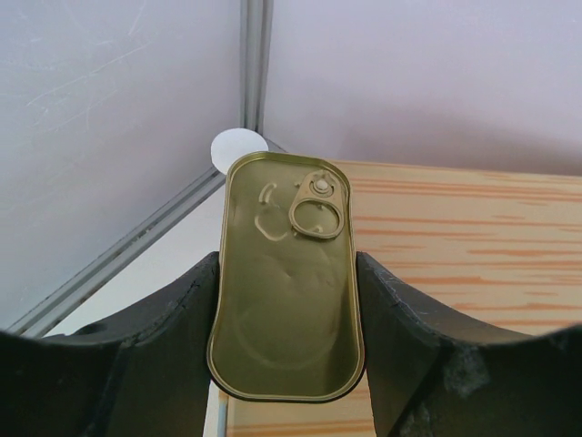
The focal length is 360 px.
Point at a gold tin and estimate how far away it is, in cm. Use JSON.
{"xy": [285, 343], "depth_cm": 12.2}
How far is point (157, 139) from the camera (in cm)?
48.9
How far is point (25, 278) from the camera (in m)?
0.44
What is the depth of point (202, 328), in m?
0.11
